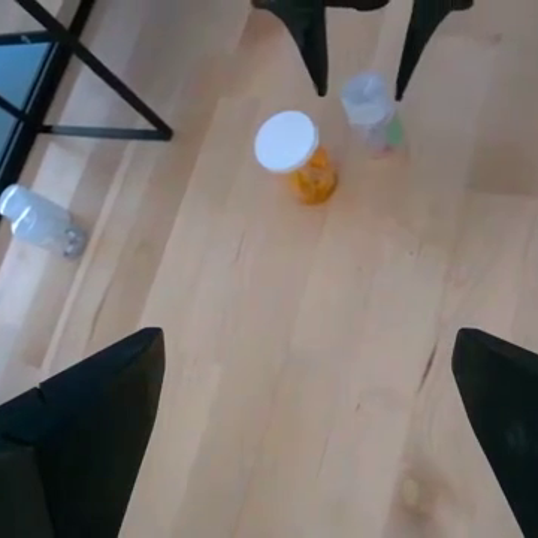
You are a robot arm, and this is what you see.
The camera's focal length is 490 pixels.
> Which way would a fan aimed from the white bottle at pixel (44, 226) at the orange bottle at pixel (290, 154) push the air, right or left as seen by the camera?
Right
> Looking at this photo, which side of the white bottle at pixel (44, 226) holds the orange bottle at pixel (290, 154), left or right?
Right
